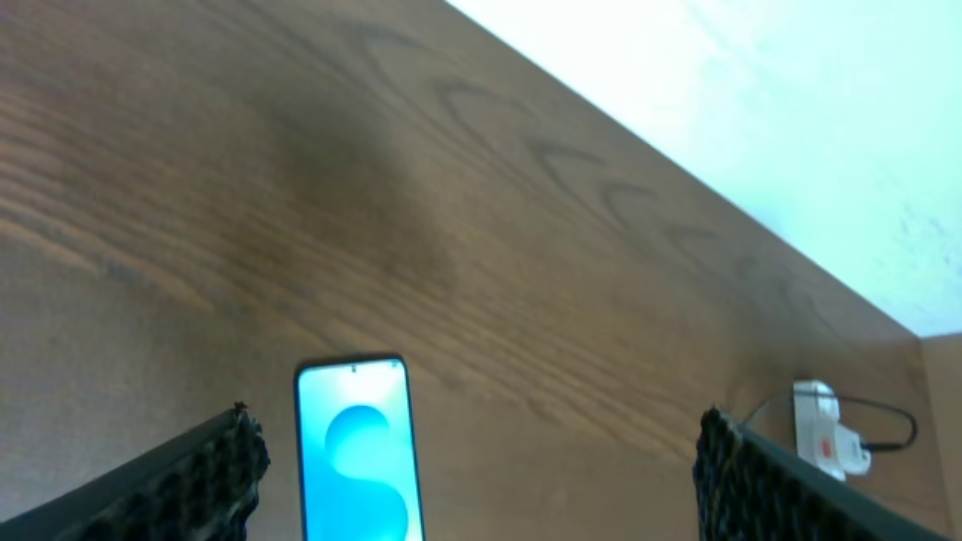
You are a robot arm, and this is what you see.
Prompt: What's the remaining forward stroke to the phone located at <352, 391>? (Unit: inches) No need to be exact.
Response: around 7 in

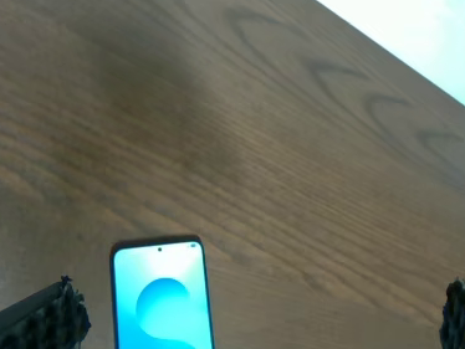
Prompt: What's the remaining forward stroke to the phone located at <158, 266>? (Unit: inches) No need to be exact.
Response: around 7 in

